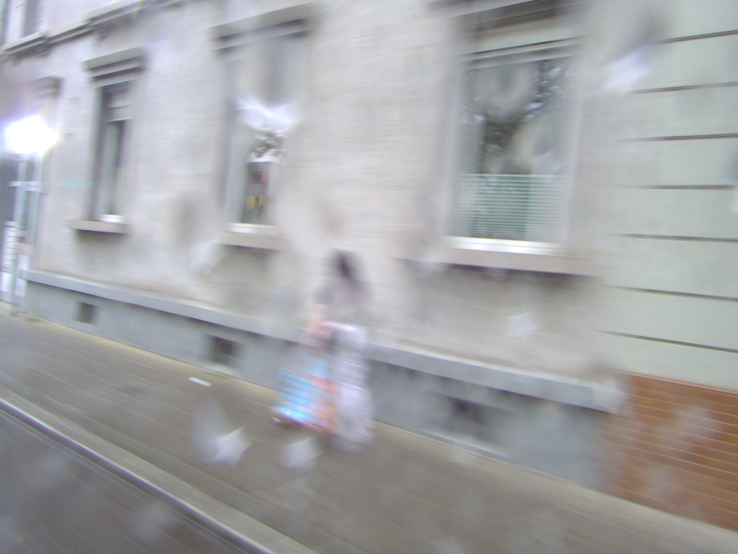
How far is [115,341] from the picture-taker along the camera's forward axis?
6674 millimetres

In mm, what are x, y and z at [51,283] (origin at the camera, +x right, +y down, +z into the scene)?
(-5171, 105, 7717)

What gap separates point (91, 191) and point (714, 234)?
326 inches

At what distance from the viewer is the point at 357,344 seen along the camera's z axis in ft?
12.6

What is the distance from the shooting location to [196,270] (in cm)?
594

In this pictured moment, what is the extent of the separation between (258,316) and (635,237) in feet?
12.7

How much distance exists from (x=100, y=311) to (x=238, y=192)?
9.61 ft

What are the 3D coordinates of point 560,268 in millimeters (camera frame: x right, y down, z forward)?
(1476, -61, 3440)

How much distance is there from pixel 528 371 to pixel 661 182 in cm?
166

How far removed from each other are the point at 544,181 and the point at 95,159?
7025 millimetres

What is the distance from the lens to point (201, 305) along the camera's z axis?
5.74m

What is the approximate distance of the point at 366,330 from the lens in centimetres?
409

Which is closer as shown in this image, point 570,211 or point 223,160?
point 570,211

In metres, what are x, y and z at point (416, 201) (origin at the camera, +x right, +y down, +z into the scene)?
(0.46, -0.68, 4.30)

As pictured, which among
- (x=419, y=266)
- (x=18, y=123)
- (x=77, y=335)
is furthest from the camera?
(x=18, y=123)

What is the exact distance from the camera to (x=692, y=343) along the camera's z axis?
3.03 metres

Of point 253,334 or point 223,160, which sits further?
point 223,160

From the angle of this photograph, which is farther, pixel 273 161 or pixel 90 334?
pixel 273 161

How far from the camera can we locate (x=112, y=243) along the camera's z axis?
704 cm

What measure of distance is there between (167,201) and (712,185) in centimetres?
609

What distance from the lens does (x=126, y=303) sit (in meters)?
6.51

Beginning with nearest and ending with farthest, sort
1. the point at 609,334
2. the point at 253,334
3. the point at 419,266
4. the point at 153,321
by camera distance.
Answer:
the point at 609,334 < the point at 419,266 < the point at 253,334 < the point at 153,321

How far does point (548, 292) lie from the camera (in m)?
3.57
